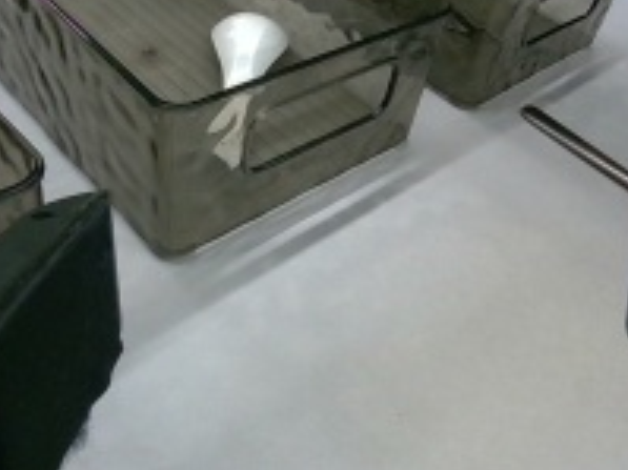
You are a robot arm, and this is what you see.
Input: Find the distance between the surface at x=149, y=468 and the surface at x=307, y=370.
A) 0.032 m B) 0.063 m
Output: B
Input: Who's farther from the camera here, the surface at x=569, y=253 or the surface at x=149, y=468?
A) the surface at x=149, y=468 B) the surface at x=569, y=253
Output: B
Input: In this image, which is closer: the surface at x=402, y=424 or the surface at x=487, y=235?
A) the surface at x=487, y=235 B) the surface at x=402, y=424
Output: B
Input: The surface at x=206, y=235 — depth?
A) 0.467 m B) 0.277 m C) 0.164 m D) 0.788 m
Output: B
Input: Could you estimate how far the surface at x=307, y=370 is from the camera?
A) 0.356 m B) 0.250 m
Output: B
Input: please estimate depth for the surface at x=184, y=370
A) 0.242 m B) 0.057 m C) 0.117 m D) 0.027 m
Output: A
